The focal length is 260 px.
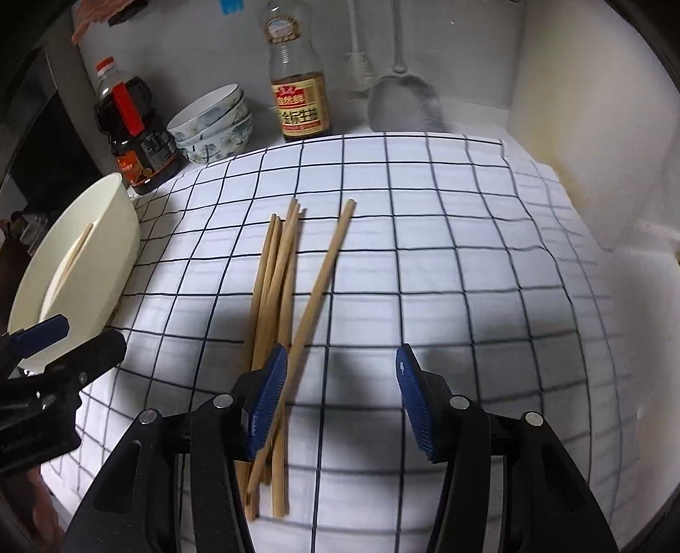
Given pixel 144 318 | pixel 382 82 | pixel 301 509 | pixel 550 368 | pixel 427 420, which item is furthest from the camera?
pixel 382 82

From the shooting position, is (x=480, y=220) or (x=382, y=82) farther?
(x=382, y=82)

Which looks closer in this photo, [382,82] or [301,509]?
[301,509]

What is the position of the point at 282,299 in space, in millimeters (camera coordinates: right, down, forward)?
(-41, 16, 186)

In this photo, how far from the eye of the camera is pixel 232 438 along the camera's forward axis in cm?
6.2

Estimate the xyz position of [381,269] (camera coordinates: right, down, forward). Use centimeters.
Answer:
(3.1, -0.5, 19.3)

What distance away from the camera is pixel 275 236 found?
0.221 metres

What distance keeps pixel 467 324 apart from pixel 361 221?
0.399 ft

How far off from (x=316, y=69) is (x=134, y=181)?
1.051ft

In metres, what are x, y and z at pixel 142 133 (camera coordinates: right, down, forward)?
(-0.294, -0.219, 0.265)

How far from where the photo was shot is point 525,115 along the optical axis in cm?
26.4

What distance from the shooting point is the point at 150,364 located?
16.6 cm

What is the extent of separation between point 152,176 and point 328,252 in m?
0.343

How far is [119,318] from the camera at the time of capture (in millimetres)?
196

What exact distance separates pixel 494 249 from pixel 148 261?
0.342m

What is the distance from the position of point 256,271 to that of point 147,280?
0.131 meters

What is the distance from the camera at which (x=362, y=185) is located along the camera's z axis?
25.1 centimetres

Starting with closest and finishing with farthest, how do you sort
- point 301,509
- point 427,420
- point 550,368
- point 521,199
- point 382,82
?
1. point 427,420
2. point 301,509
3. point 550,368
4. point 521,199
5. point 382,82

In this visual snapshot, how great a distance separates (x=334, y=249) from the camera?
0.673 feet

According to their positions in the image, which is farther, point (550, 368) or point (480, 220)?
point (480, 220)

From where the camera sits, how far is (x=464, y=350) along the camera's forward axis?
0.150 m

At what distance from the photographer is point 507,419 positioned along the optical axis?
0.215 ft

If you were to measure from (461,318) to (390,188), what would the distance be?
14.4cm
